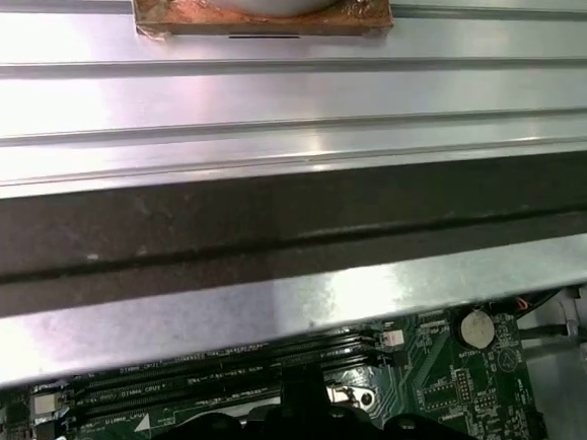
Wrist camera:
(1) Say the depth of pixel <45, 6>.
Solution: Maybe 8.6 inches.
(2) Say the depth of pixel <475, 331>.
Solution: Maybe 8.3 inches.
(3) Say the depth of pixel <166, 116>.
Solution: Maybe 8.8 inches.
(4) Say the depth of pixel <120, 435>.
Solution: Maybe 6.5 inches.
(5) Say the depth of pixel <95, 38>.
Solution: Maybe 8.7 inches.
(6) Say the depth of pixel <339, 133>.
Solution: Maybe 9.8 inches.
